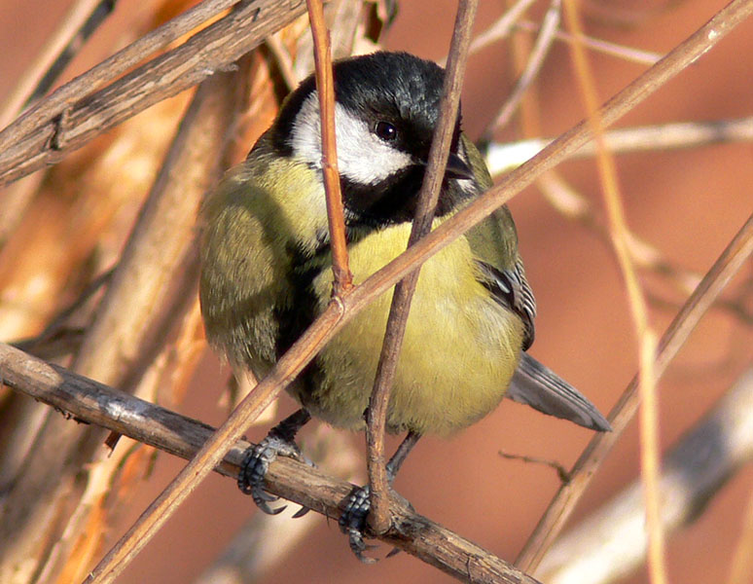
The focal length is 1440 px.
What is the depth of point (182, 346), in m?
0.308
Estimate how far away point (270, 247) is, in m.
0.275
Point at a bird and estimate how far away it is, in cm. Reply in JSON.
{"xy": [378, 223], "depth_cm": 27.3}
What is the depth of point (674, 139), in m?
0.318
